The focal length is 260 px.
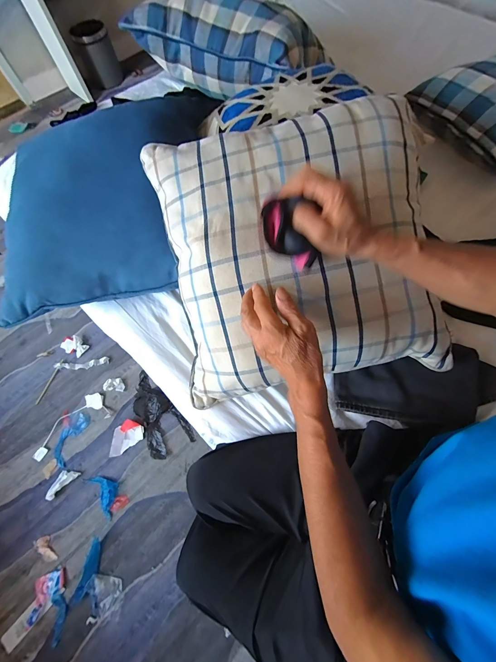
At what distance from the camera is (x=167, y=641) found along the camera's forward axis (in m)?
0.715

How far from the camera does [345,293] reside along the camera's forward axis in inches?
15.02

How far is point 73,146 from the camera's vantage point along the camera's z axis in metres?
0.512

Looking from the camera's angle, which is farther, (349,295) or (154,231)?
(154,231)

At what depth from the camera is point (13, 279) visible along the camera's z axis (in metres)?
0.517

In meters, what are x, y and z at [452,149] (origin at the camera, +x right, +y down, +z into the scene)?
(0.525, -0.465, 0.668)

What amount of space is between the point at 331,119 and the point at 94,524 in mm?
1209

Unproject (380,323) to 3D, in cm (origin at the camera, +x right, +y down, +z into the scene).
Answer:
(20.2, -1.1, 39.6)

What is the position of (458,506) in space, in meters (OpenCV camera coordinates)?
(0.170, 0.142, 0.210)

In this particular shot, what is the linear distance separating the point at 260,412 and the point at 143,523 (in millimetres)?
673

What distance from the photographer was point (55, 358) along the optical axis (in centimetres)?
103.5

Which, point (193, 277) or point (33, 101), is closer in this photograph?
point (193, 277)

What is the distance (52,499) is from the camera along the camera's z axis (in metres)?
0.845

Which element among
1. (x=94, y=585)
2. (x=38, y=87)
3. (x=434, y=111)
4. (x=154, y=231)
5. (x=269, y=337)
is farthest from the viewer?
(x=38, y=87)

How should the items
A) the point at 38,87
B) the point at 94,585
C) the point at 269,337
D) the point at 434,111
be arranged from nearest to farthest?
the point at 269,337, the point at 434,111, the point at 94,585, the point at 38,87

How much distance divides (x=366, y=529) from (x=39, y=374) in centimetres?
119.6

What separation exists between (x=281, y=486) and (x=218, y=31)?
3.290ft

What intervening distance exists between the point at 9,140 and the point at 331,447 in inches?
81.41

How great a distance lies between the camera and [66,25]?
4.105 ft

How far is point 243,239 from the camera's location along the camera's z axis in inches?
14.88

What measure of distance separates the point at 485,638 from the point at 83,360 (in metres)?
1.193

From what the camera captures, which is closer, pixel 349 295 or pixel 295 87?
pixel 349 295

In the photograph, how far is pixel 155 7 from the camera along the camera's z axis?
2.044ft
